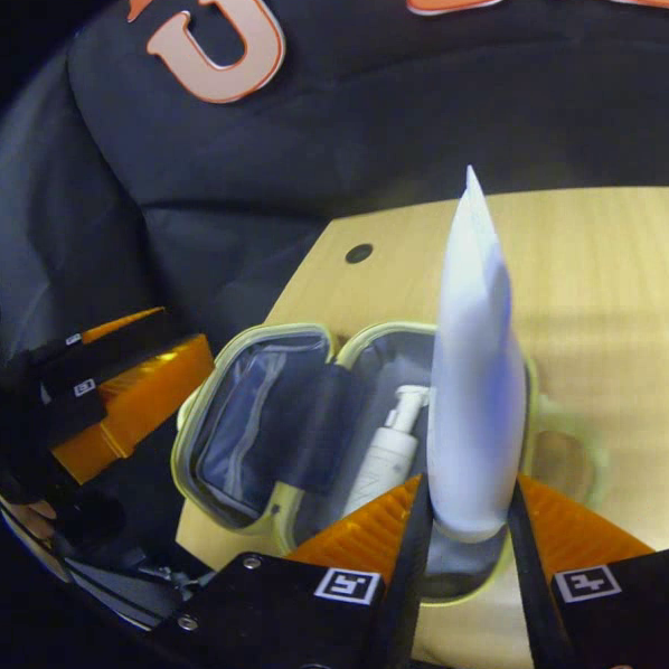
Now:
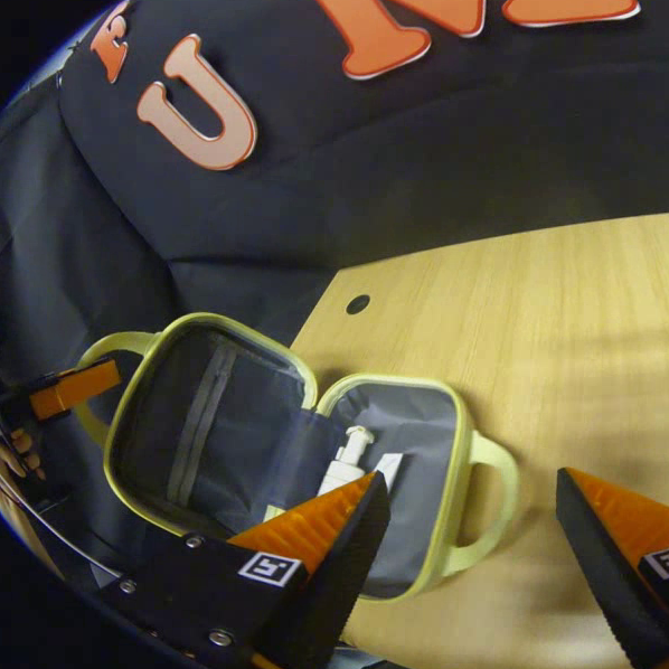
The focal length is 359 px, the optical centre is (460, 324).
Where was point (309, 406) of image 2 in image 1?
[331, 360]
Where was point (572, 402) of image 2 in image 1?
[617, 356]
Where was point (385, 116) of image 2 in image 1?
[435, 54]
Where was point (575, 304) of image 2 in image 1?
[607, 263]
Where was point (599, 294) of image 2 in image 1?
[629, 255]
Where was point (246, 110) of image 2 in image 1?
[280, 35]
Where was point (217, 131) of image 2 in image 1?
[235, 59]
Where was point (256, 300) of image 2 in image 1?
[236, 249]
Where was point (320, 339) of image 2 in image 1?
[314, 290]
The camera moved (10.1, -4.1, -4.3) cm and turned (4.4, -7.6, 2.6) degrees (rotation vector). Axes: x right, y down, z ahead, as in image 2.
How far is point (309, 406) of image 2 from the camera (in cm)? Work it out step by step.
In image 1: (331, 360)
Lens distortion: too large to triangulate
Depth by eye ≈ 44.5 cm
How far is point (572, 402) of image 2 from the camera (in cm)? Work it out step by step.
In image 1: (617, 356)
Lens distortion: too large to triangulate
Depth by eye ≈ 39.2 cm
